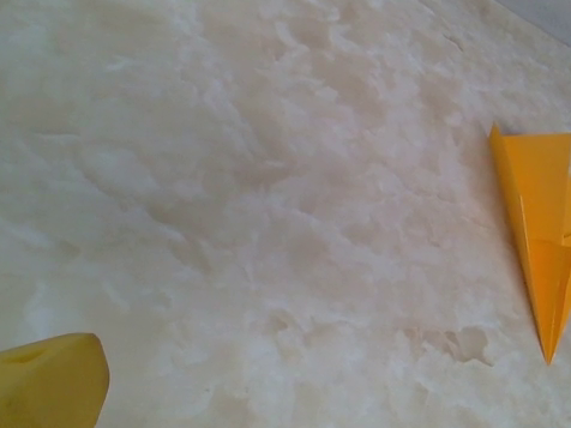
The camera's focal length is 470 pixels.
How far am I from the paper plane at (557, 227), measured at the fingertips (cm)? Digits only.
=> 35.5
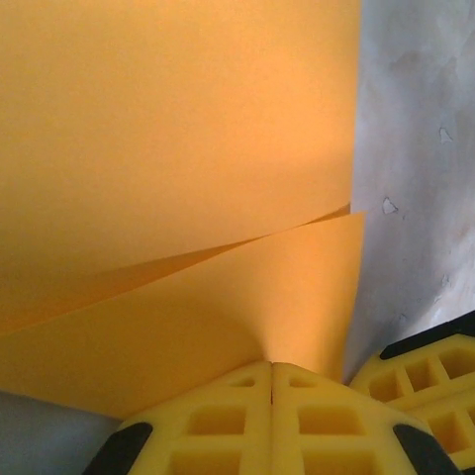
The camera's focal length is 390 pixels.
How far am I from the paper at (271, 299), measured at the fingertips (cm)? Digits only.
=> 2.1
